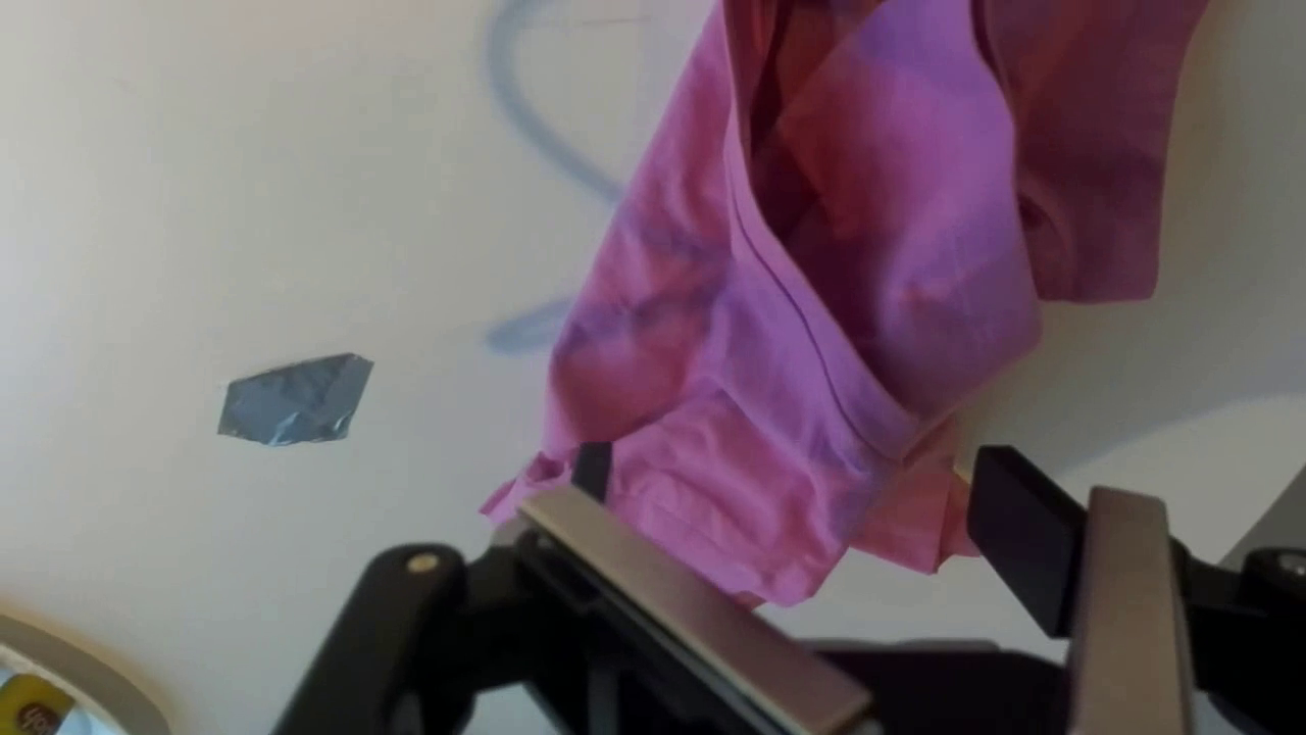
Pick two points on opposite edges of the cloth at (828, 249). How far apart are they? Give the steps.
Real span ~ 12.1 cm
Opposite edges: (640, 165), (1033, 342)
Span in the image = sqrt((1033 - 640)**2 + (342 - 165)**2) = 431 px
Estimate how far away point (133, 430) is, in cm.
32.0
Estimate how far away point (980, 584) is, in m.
0.367
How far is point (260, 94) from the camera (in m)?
0.227
